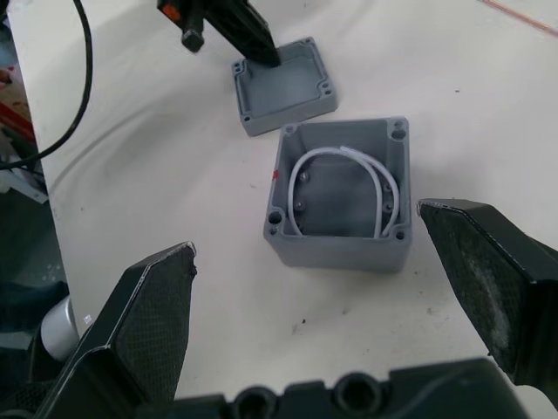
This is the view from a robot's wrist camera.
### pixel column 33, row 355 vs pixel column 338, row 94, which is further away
pixel column 33, row 355

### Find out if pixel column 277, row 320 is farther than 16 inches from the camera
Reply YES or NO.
NO

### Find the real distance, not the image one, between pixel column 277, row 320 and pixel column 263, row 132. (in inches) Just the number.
5.6

